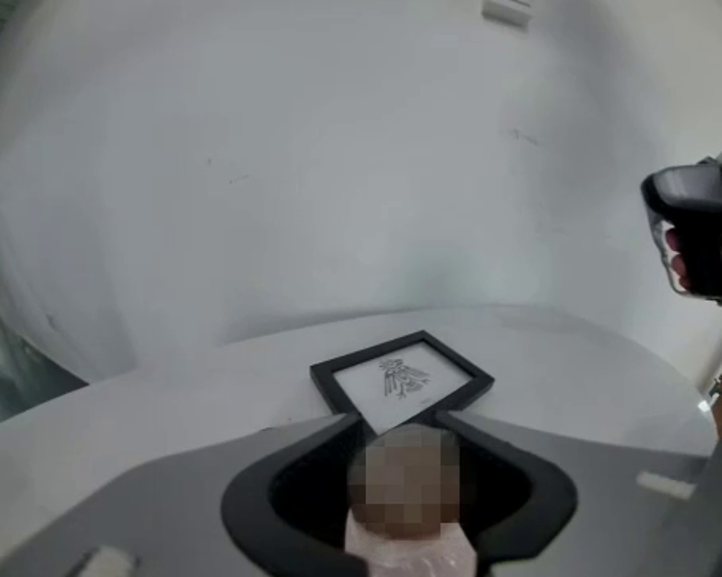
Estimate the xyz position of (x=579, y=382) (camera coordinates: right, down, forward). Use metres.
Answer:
(0.309, 0.136, 0.242)

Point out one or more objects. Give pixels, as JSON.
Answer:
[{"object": "small bottle", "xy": [411, 534]}]

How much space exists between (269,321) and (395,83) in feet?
1.750

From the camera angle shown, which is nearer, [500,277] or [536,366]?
[536,366]

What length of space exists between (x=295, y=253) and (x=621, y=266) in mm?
745

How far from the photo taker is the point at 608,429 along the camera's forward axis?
167 mm

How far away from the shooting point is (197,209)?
466mm

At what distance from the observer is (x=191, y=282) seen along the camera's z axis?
531mm

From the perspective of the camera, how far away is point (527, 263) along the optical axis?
410 millimetres

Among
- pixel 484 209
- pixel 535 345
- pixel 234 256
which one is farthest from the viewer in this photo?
pixel 234 256

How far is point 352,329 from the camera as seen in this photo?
0.384 m

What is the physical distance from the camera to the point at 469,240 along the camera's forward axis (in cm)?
41.4

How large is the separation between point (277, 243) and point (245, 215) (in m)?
0.087

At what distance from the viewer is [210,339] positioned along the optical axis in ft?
1.928

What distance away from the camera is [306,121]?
0.382 metres

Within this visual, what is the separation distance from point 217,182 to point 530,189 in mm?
604

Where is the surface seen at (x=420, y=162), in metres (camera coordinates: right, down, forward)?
(0.097, -0.219, 0.380)

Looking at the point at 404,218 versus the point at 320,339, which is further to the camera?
the point at 404,218
